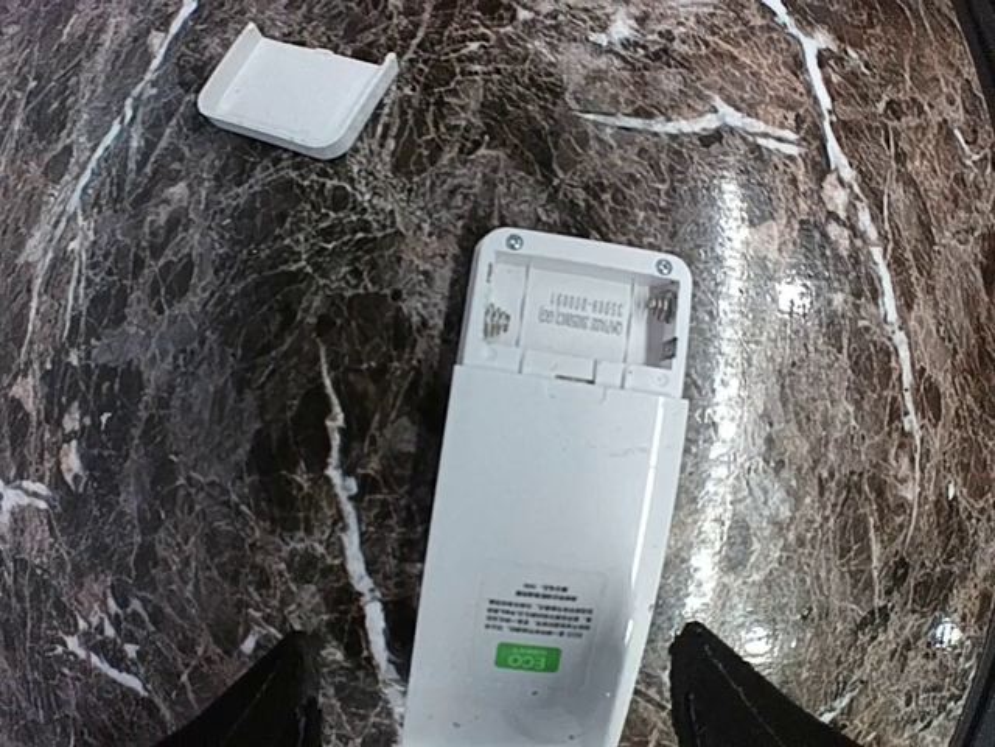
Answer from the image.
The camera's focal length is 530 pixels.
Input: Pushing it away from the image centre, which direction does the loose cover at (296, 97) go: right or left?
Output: left
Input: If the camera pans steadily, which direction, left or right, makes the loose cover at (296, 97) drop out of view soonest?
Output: right
